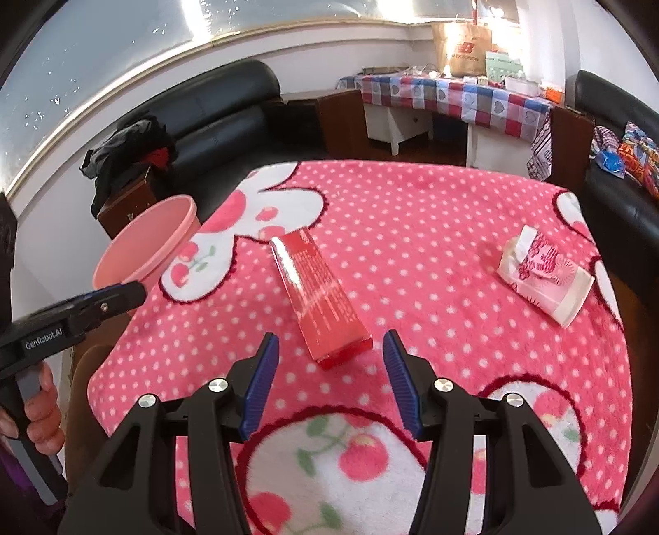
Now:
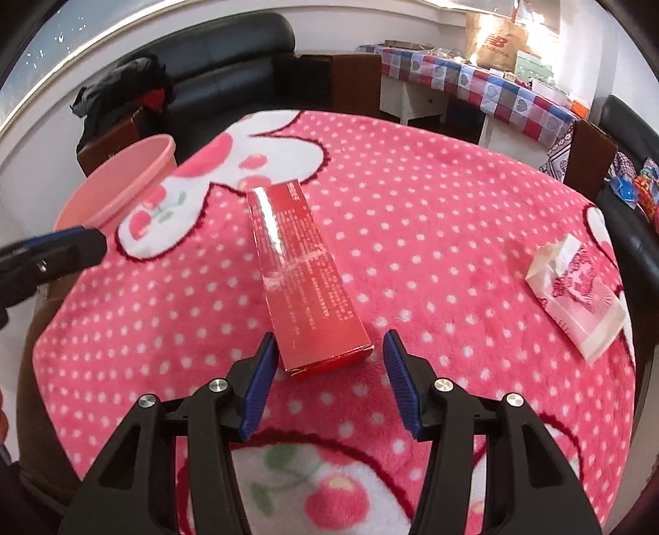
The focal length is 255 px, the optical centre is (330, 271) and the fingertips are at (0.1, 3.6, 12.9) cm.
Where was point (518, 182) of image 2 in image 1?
[488, 191]
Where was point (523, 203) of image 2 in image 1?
[493, 207]
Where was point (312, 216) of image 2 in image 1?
[320, 253]
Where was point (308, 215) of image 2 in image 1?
[317, 253]
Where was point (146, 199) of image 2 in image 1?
[180, 253]
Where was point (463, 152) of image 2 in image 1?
[437, 176]
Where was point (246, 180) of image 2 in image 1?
[264, 231]
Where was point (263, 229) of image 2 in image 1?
[285, 268]
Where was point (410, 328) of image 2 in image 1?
[403, 323]
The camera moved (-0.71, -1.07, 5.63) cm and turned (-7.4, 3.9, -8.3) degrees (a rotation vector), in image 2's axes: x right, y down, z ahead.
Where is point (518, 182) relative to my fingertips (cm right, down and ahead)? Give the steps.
Same point in image 1: (488, 191)
Lens distortion: too large to triangulate
Depth ≈ 20.0 cm
Right of the camera ≈ 19.7 cm
Down from the camera ≈ -9.3 cm
From the fingertips = (right, down, depth) - fingertips = (19.7, -9.3, 20.0) - (0.1, 3.6, 12.9) = (19.6, -12.9, 7.1) cm
Is that point where the fingertips would close? no
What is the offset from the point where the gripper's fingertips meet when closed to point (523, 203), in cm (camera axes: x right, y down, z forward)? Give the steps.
Same point in image 1: (493, 207)
Lens distortion: too large to triangulate
Depth ≈ 19.2 cm
Right of the camera ≈ 19.1 cm
Down from the camera ≈ -6.8 cm
From the fingertips = (right, down, depth) - fingertips = (19.1, -6.8, 19.2) - (0.1, 3.6, 12.9) = (19.0, -10.4, 6.3) cm
Is that point where the fingertips would close? no
